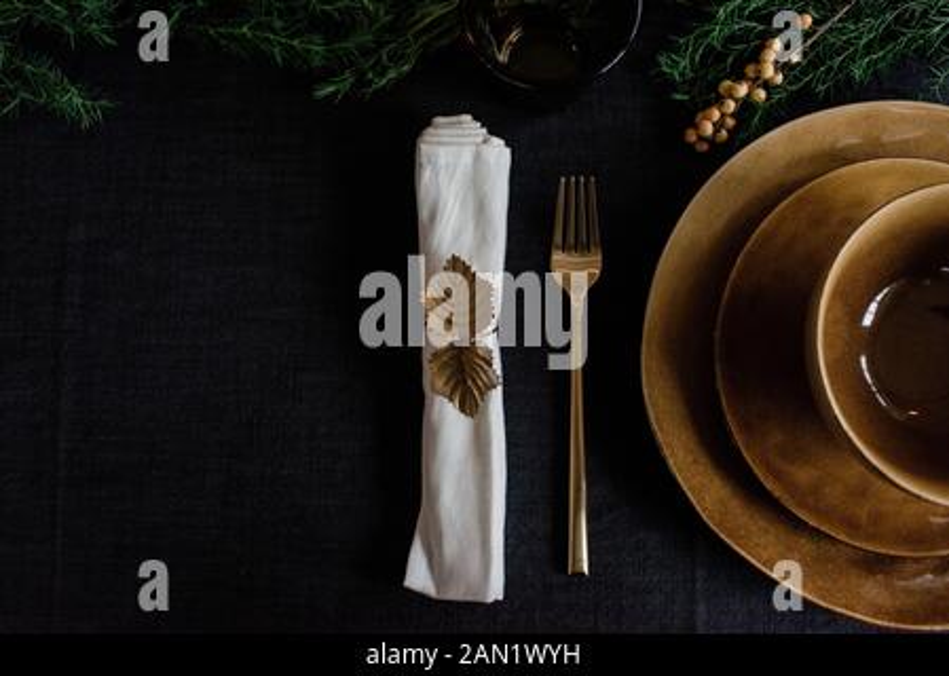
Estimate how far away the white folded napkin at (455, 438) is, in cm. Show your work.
Opposite edges: (461, 113), (452, 601)
Physical size ~ 29.3 cm
Size in pixels = sqrt((461 - 452)**2 + (601 - 113)**2) = 488 px
Focal length ~ 1010 px
Distance = focal length * physical size / size in pixels = 1010 * 29.3 / 488 = 60.6 cm
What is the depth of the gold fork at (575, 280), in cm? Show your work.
Opposite edges: (575, 174), (575, 574)
Physical size ~ 24.5 cm
Size in pixels = 574 - 174 = 400 px
Distance = focal length * physical size / size in pixels = 1010 * 24.5 / 400 = 61.9 cm
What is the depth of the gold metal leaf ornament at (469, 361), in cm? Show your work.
Opposite edges: (463, 260), (463, 415)
Physical size ~ 9.3 cm
Size in pixels = 415 - 260 = 155 px
Distance = focal length * physical size / size in pixels = 1010 * 9.3 / 155 = 60.6 cm
